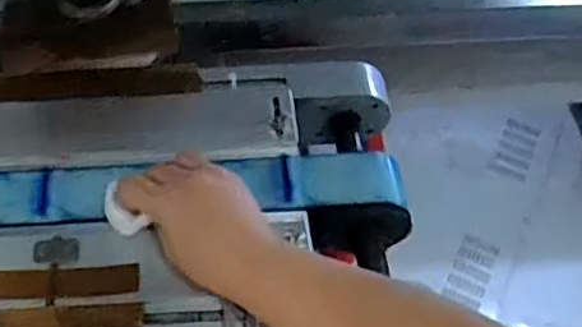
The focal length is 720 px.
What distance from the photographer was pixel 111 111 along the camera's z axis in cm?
63.3

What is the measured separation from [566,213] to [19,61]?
34.16 inches

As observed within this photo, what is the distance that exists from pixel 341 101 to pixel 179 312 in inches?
10.09

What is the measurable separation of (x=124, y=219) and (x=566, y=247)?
2.638ft

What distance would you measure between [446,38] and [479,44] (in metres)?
0.055

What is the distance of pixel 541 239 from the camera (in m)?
1.139

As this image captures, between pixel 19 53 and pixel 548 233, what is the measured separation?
2.781 ft

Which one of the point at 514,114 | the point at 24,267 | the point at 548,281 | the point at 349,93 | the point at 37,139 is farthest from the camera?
the point at 514,114

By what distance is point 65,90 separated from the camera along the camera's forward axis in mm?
624

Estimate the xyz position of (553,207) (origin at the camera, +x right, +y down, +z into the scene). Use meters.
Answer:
(0.399, 0.065, 1.156)

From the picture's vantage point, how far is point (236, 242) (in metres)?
0.485

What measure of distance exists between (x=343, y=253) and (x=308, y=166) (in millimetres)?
79

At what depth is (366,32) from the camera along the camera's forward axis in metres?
1.044

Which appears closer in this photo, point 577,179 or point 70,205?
point 70,205

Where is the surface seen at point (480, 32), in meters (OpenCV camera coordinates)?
(0.318, -0.222, 1.240)

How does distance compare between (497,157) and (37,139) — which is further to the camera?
(497,157)

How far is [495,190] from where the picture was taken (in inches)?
46.98

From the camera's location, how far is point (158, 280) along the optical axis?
54.7 cm

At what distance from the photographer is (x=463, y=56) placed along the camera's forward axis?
4.131ft

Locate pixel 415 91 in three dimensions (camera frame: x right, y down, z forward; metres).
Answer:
(0.211, -0.124, 1.253)

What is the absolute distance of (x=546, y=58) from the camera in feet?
3.978

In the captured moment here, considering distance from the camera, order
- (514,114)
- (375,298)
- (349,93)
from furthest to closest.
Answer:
(514,114)
(349,93)
(375,298)
